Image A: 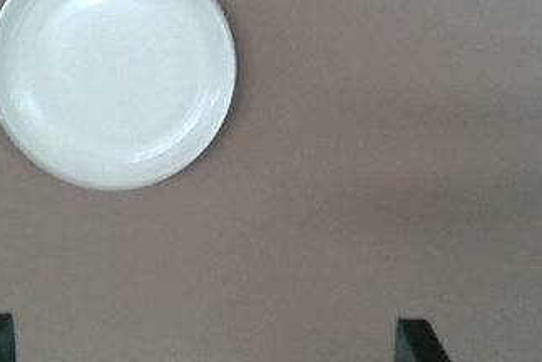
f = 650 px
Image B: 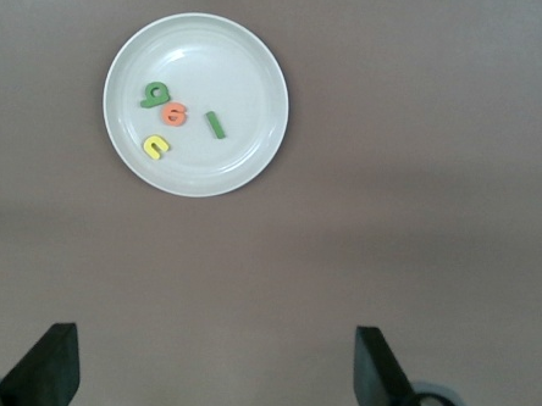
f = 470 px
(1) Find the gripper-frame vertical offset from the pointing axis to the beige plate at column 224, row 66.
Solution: Approximately 126 mm up.
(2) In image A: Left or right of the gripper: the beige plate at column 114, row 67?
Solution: It's left for the beige plate at column 114, row 67.
